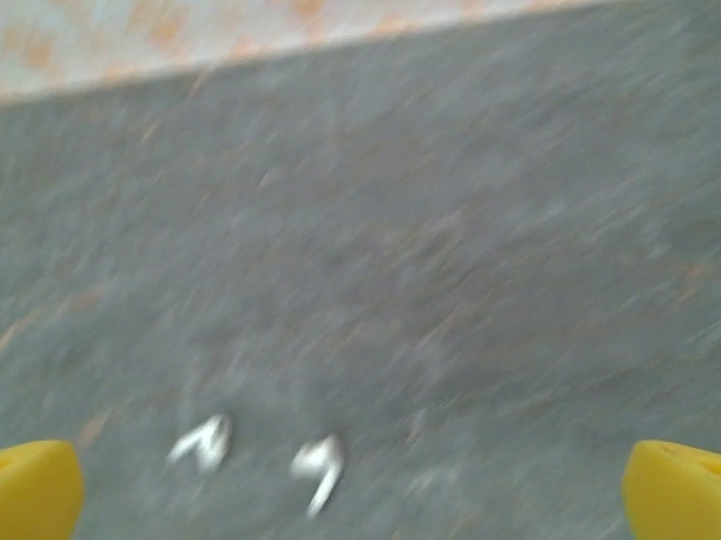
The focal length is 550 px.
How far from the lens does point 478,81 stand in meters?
0.420

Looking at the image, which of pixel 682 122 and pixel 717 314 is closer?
pixel 717 314

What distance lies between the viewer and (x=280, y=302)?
1.139ft

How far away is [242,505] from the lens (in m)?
0.284

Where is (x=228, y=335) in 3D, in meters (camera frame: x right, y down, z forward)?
(-0.083, 0.041, 0.342)

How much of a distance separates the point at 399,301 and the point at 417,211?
68 millimetres

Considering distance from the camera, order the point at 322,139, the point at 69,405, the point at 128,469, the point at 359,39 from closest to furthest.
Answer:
the point at 128,469 → the point at 69,405 → the point at 322,139 → the point at 359,39

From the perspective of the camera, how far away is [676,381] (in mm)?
274

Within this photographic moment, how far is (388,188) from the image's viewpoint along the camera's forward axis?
14.97 inches

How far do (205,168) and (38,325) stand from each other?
166mm

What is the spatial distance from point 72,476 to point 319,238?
0.931ft

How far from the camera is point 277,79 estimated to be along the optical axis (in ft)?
1.562

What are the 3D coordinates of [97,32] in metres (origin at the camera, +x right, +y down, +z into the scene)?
(-0.253, -0.228, 0.512)

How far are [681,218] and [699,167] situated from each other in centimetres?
4.3

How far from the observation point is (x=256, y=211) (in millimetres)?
394

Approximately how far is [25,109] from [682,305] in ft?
1.933

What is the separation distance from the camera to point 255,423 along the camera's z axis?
307 mm

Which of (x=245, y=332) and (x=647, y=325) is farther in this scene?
(x=245, y=332)

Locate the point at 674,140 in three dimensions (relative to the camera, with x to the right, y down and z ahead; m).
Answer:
(0.202, -0.084, 0.353)

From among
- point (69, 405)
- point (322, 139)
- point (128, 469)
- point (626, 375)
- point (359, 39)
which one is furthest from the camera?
point (359, 39)

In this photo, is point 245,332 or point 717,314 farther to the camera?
point 245,332

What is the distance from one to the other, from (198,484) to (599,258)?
0.259 metres

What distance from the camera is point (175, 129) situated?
0.466 metres
